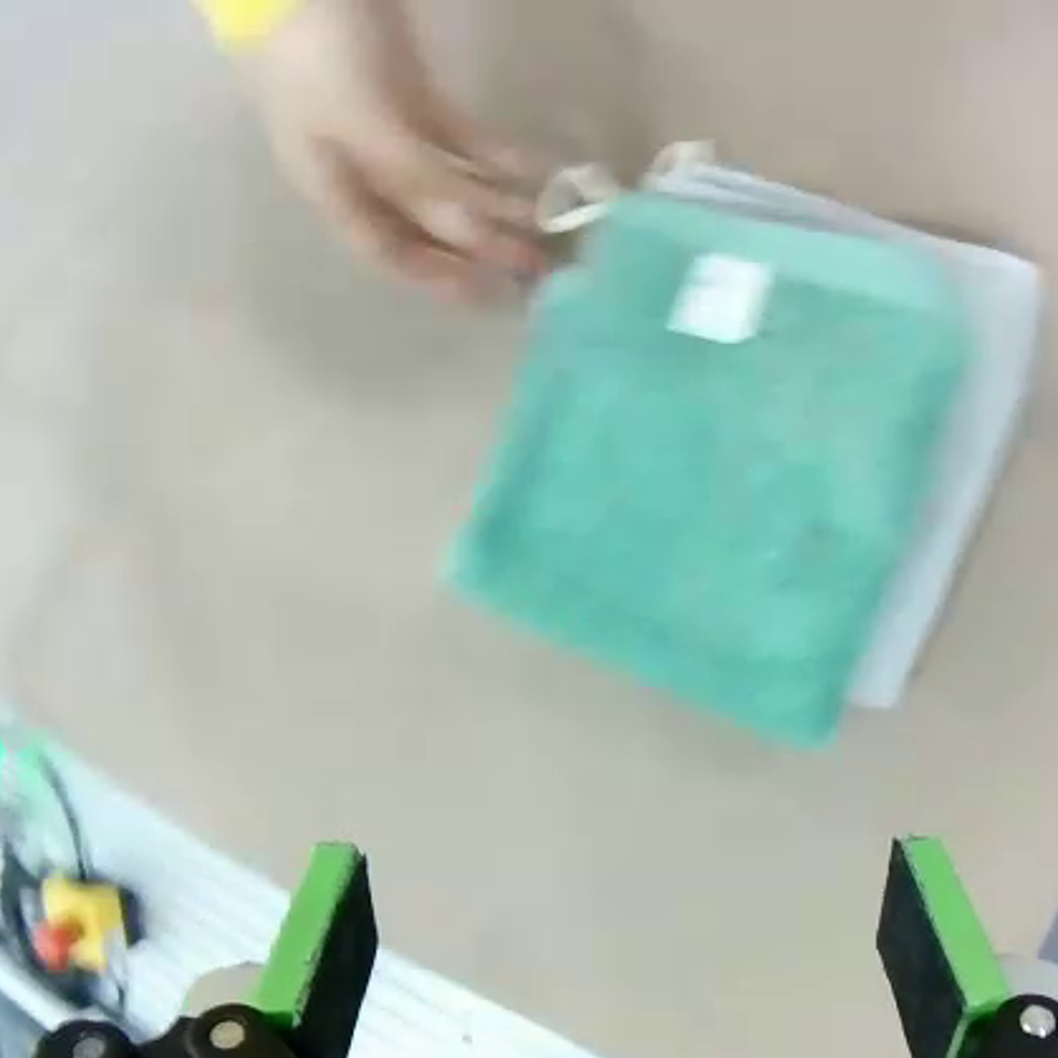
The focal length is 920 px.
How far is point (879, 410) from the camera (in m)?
0.303
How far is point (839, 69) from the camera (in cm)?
34.9
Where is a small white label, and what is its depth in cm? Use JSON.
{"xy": [715, 296], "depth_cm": 33.1}
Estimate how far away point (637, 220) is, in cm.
34.5
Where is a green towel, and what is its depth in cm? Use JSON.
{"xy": [733, 453], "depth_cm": 33.2}
